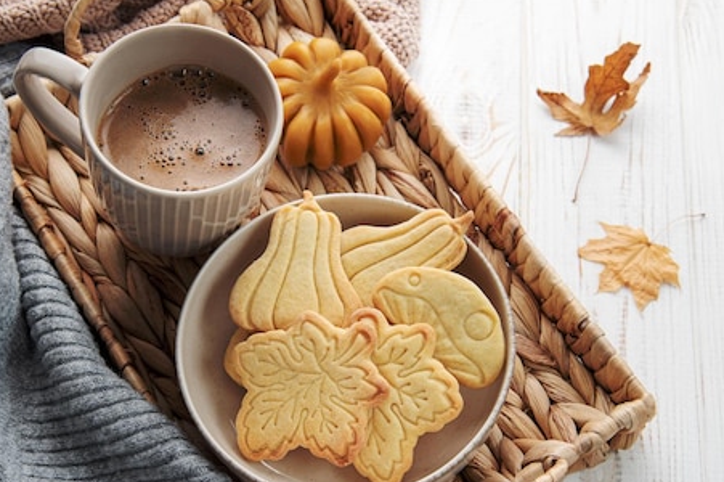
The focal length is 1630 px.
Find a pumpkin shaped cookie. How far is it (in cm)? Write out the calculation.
Location: (296, 272)
Edges: (254, 330), (334, 216)
Span in pixels = sqrt((334 - 254)^2 + (330 - 216)^2) = 139 px
Real span: about 6.6 cm
Depth = focal length * real span / span in pixels = 1630 * 6.6 / 139 = 77.4 cm
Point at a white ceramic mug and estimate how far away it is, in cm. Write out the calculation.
Location: (117, 187)
Edges: (34, 49), (246, 216)
Span in pixels = sqrt((246 - 34)^2 + (216 - 49)^2) = 270 px
Real span: about 12.9 cm
Depth = focal length * real span / span in pixels = 1630 * 12.9 / 270 = 77.9 cm
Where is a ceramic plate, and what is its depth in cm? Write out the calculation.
Location: (300, 465)
Edges: (182, 310), (467, 455)
Span in pixels = sqrt((467 - 182)^2 + (455 - 310)^2) = 320 px
Real span: about 15.3 cm
Depth = focal length * real span / span in pixels = 1630 * 15.3 / 320 = 77.9 cm
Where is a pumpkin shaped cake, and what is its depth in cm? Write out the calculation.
Location: (329, 103)
Edges: (315, 37), (342, 164)
Span in pixels = sqrt((342 - 315)^2 + (164 - 37)^2) = 130 px
Real span: about 6.7 cm
Depth = focal length * real span / span in pixels = 1630 * 6.7 / 130 = 84.0 cm
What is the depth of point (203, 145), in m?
0.787
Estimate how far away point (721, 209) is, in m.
0.950
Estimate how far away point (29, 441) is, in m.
0.784
